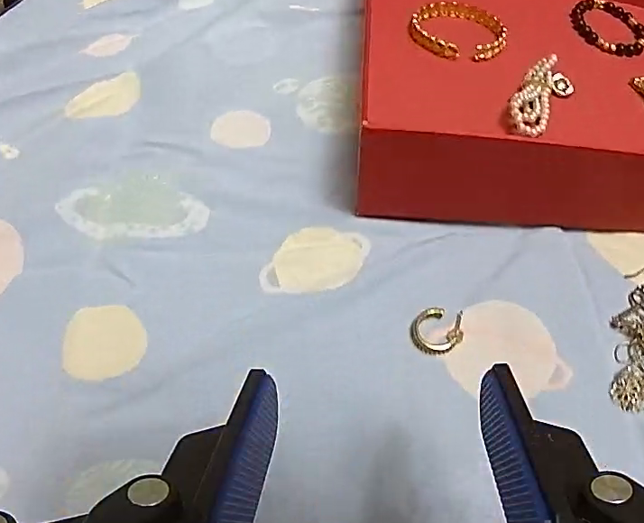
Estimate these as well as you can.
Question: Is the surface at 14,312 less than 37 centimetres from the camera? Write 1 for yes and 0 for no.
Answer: 1

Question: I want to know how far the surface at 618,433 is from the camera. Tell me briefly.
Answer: Estimated at 17.4 centimetres.

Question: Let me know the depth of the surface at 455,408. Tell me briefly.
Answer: Estimated at 18.4 centimetres.

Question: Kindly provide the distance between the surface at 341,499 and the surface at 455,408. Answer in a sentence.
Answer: It comes to 5.0 centimetres.

